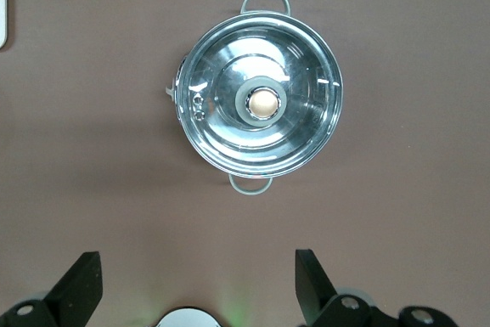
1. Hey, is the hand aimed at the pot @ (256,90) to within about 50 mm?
No.
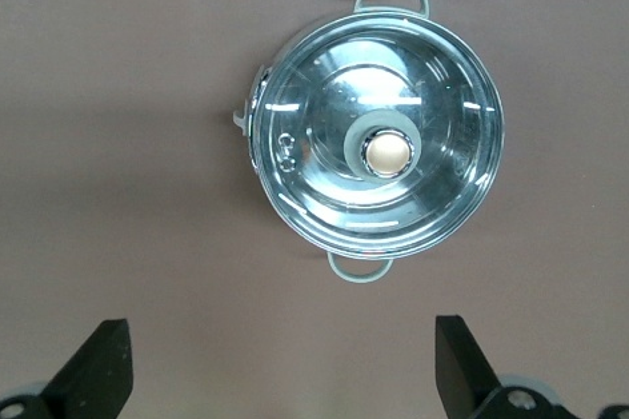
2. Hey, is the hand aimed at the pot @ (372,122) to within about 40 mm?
No.
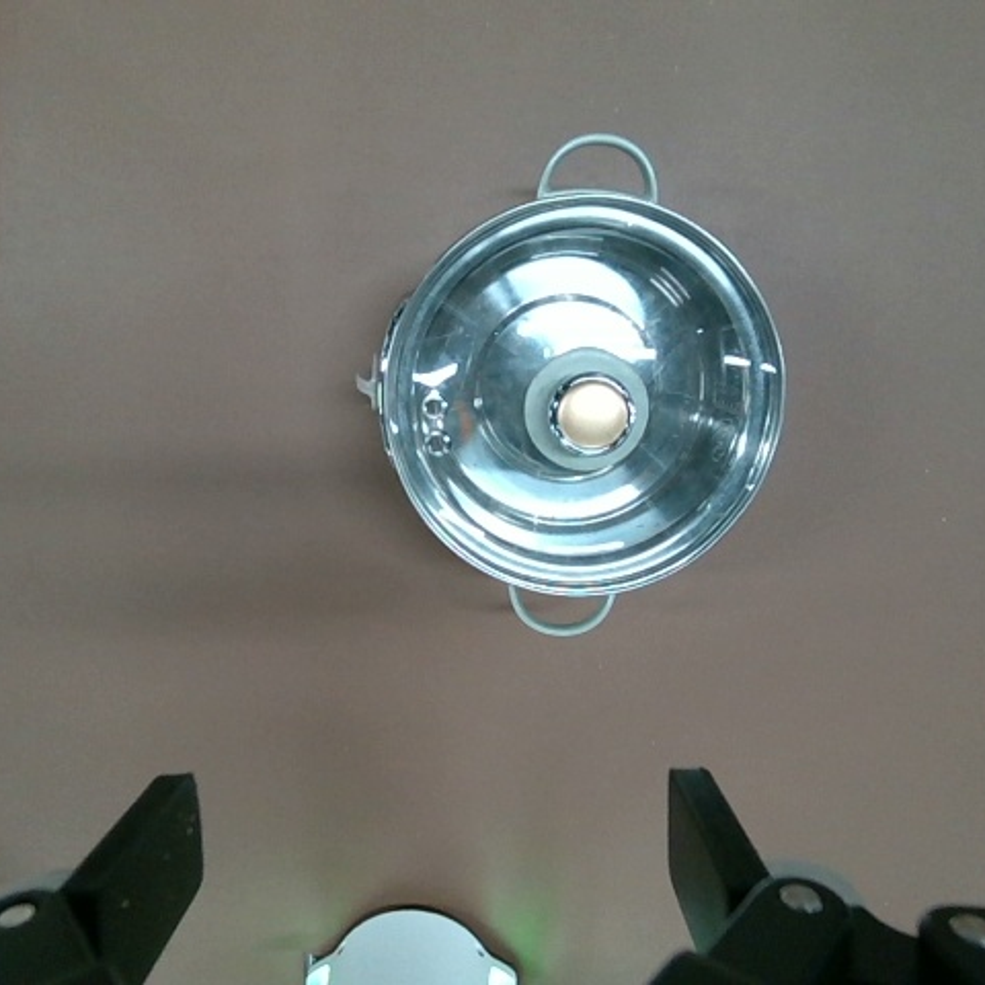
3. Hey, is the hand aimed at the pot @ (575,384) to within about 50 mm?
No.
